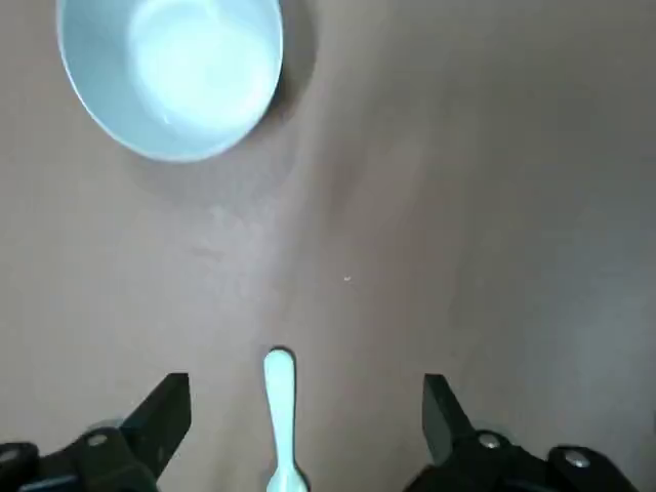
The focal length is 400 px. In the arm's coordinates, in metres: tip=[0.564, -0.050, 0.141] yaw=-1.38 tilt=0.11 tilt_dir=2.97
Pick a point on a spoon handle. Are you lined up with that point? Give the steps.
Spoon handle: at (279, 361)
Spot straight below the gripper: (329, 275)
Gap right in the picture ≈ -0.040 m
Gap up in the picture ≈ -0.071 m
Picture right, in the arm's axes = (cos(yaw), sin(yaw)) = (cos(-1.38), sin(-1.38)) = (0.190, -0.982)
Picture up, in the arm's axes = (-sin(yaw), cos(yaw)) = (0.982, 0.190)
Move = gap right · picture right + gap up · picture up = -0.040 · (0.190, -0.982) + (-0.071) · (0.982, 0.190) = (-0.077, 0.026) m
Goal = tip + move = (0.564, -0.050) + (-0.077, 0.026) = (0.487, -0.024) m
Length of the move = √((-0.077)² + 0.026²) = 0.081 m
Lined up (within 0.02 m)? 0.081 ≥ 0.02, so no
